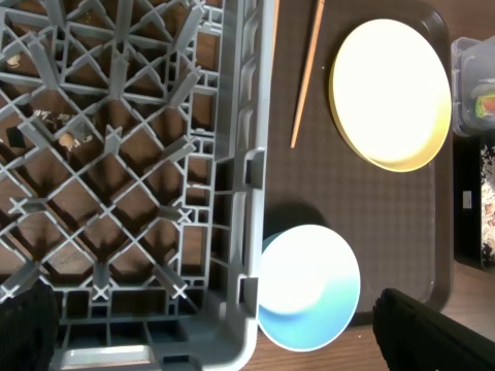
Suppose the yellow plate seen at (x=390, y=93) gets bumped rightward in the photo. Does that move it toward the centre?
No

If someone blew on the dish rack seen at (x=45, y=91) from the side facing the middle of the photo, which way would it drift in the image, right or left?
Left

